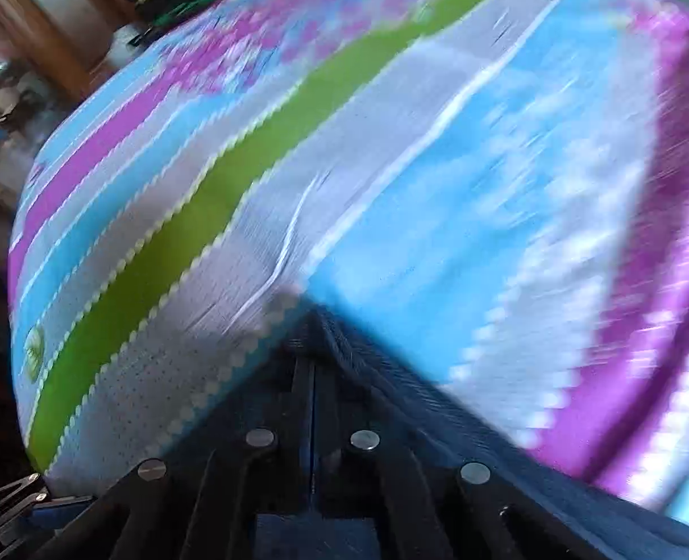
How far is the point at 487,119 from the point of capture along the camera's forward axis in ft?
0.533

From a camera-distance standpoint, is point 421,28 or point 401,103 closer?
point 401,103

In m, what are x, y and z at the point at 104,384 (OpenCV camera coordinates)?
(-0.119, 0.053, 0.139)

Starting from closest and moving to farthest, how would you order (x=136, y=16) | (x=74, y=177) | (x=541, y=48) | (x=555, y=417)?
(x=555, y=417)
(x=541, y=48)
(x=74, y=177)
(x=136, y=16)

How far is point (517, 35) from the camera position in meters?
0.200

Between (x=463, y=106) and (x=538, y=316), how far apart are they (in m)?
0.121

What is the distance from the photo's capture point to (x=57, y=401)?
139 mm

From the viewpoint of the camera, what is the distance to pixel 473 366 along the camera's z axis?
0.115m

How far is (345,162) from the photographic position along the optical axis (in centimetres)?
16.5

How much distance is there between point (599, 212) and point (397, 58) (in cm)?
16.0

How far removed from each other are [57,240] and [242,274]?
18.2 cm

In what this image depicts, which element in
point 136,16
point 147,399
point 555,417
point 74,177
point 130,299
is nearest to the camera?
point 555,417

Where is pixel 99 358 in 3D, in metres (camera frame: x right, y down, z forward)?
(-0.126, 0.041, 0.146)

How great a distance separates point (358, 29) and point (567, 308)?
253 mm

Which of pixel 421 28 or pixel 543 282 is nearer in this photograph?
pixel 543 282

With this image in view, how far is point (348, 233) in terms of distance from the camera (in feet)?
0.481

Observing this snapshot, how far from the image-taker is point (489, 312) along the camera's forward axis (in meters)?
0.122

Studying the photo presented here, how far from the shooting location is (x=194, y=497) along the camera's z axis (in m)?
0.059

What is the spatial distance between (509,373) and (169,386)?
0.137 metres

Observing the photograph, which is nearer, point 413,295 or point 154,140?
point 413,295

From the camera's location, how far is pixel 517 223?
0.134m

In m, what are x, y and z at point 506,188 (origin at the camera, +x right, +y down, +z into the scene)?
(0.073, -0.041, 0.142)

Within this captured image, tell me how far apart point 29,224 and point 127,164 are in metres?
0.132
